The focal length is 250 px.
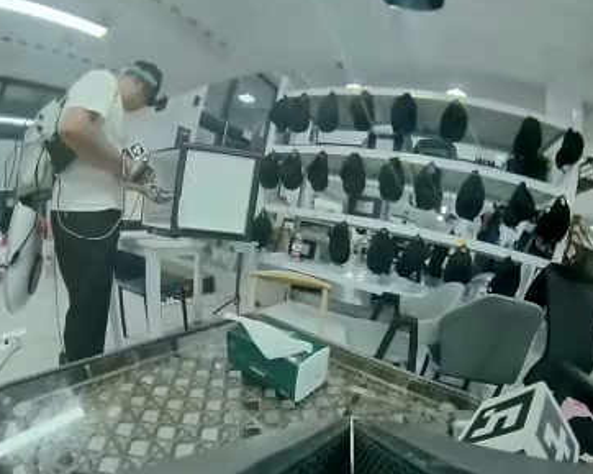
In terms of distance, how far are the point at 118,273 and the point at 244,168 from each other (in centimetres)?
108.2

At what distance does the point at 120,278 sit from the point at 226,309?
3.319ft

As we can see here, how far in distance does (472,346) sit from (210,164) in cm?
142.1

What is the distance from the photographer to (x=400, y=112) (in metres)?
1.327

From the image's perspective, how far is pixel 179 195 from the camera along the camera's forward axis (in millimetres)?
1199

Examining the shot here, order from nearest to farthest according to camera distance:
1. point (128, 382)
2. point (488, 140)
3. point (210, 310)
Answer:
point (128, 382)
point (488, 140)
point (210, 310)

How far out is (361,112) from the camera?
1.445 metres

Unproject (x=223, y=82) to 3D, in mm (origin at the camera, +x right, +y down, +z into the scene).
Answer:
(-1629, -3355, 5269)

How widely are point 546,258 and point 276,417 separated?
152.6 centimetres

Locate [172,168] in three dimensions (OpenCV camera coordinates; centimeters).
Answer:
(-66.8, -38.7, 134.9)

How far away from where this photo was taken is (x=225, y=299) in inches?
104.23

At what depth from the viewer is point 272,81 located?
20.520 feet

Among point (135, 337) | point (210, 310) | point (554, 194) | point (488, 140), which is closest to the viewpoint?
point (554, 194)

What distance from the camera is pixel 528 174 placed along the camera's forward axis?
1061 millimetres

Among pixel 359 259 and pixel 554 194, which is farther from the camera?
pixel 359 259

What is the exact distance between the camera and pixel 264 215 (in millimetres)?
1765

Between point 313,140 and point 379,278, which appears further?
point 313,140

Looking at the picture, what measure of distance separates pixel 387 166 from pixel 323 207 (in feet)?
1.520

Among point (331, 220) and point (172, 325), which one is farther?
point (172, 325)

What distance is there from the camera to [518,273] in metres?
0.962

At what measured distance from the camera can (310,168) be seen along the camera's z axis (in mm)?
1568

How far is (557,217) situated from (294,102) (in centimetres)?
172.8

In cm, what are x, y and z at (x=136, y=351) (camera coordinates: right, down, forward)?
(-30.1, 19.0, 39.6)
